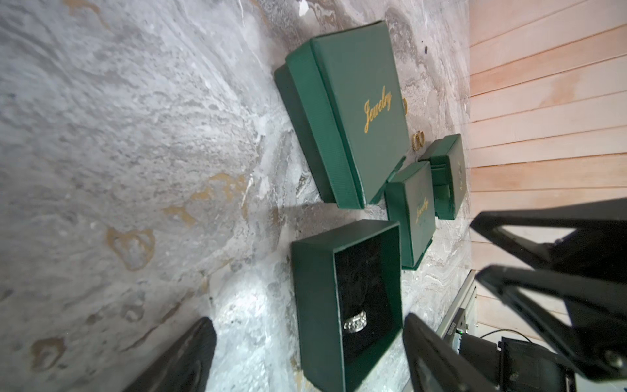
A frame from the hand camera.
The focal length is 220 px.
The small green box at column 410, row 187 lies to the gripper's right.
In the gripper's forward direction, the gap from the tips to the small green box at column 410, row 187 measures 131 millimeters.
